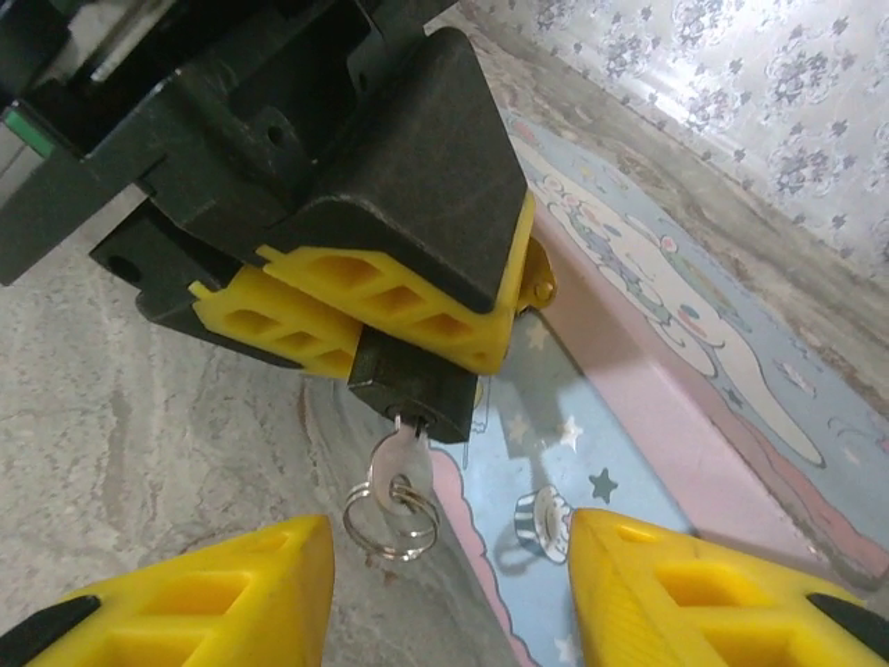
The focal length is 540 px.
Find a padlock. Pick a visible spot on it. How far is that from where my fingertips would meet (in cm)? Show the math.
Where the fingertips would meet: pixel (452, 539), depth ≈ 9.3 cm
Padlock: pixel (413, 392), depth ≈ 10.9 cm
Ahead = object depth - fingertip depth = 10.9 - 9.3 = 1.6 cm
Right of the fingertips ≈ -0.8 cm
Down from the fingertips ≈ -2.4 cm
Total distance = sqrt(ahead^2 + right^2 + down^2) = sqrt(1.6^2 + (-0.8)^2 + (-2.4)^2) = 3.0 cm
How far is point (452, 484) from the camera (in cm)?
15.2
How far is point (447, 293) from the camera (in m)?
0.089
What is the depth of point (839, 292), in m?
0.440
